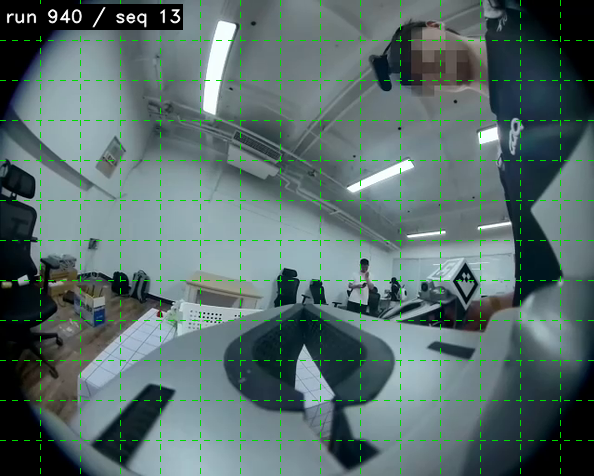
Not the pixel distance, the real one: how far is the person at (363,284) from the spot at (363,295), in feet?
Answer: 0.9 feet.
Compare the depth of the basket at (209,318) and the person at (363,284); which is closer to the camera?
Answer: The basket.
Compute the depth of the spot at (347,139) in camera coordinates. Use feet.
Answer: 7.5 feet.
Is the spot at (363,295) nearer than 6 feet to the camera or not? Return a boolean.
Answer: False
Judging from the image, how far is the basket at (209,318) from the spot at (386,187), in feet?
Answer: 13.9 feet.
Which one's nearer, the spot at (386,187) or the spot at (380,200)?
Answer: The spot at (386,187).
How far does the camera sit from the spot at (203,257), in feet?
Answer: 7.4 feet.
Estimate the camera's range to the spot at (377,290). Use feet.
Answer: 10.1 feet.
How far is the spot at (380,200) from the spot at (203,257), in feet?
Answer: 15.7 feet.
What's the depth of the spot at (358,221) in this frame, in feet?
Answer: 11.9 feet.
